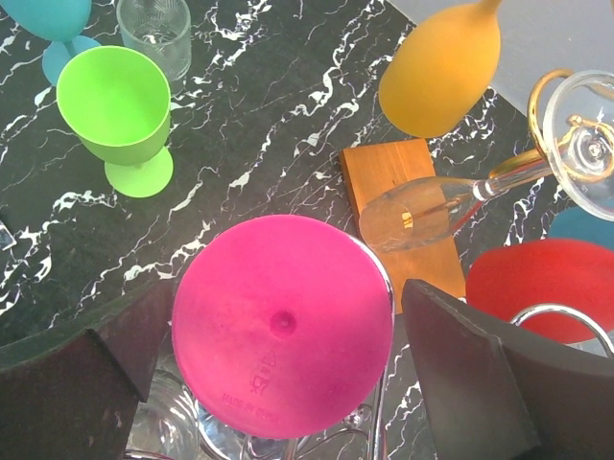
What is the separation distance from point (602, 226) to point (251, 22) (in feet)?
1.509

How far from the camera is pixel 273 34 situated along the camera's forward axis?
0.550 meters

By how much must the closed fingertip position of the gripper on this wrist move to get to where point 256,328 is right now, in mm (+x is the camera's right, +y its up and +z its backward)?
(-9, -13, 8)

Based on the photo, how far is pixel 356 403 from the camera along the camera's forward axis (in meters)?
0.141

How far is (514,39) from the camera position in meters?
0.562

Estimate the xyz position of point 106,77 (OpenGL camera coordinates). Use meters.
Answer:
(-0.165, 0.126, -0.334)

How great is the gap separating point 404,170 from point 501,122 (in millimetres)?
202

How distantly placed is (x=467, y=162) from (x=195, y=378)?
551 mm

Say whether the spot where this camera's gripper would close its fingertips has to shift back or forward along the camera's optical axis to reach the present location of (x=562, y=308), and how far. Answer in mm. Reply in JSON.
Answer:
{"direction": "forward", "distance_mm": 28}

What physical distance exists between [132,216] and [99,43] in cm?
21.4

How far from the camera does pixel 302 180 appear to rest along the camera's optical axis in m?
0.521

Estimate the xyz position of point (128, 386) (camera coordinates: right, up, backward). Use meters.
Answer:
(-0.048, -0.042, -0.110)

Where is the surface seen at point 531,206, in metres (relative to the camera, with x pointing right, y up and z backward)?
(0.324, 0.034, -0.611)

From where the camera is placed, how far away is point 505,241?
58.6 cm

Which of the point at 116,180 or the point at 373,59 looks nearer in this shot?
the point at 116,180

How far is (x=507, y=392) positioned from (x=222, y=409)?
8.9 centimetres

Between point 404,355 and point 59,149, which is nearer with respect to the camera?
point 59,149

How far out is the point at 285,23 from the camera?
0.558 meters

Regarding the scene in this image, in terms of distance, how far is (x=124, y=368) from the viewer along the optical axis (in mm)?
106

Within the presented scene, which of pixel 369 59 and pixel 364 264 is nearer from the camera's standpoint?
pixel 364 264

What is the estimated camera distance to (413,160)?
1.791 feet

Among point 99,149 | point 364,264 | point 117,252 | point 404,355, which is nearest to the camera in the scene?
point 364,264

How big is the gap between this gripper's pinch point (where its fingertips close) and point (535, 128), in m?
0.133

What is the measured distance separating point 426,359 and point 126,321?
8.6cm

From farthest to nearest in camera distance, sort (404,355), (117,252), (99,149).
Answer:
(404,355) > (117,252) > (99,149)

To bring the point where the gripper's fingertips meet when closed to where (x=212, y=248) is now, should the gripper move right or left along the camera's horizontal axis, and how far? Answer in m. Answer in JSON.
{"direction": "left", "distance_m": 0.024}

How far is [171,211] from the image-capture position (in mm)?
470
